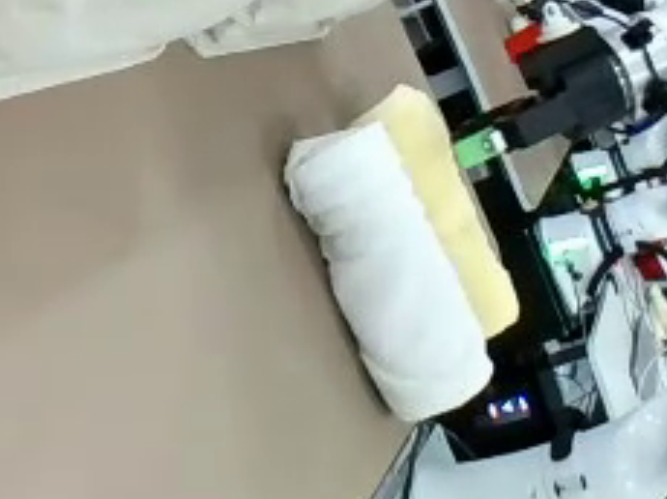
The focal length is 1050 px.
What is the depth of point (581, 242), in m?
2.05
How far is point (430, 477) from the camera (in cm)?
111.9
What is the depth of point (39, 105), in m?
0.50
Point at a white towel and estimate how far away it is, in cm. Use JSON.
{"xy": [398, 291], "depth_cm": 71.3}
